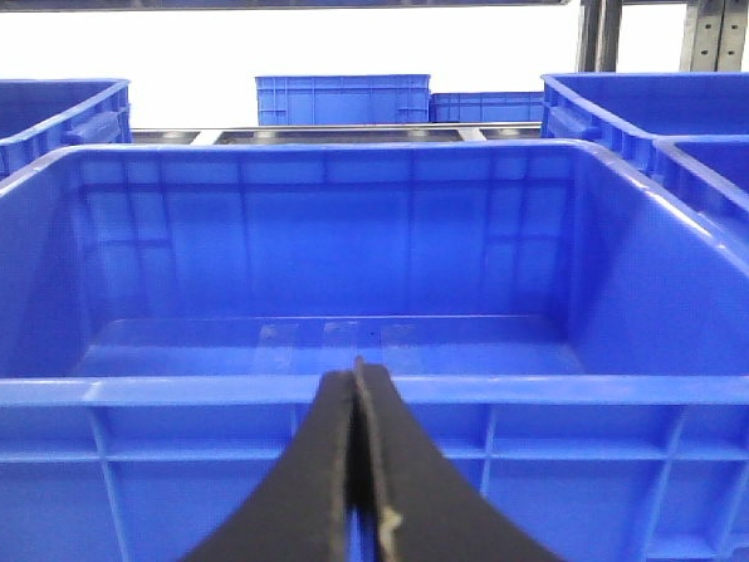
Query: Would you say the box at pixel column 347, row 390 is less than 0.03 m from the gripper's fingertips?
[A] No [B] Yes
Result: B
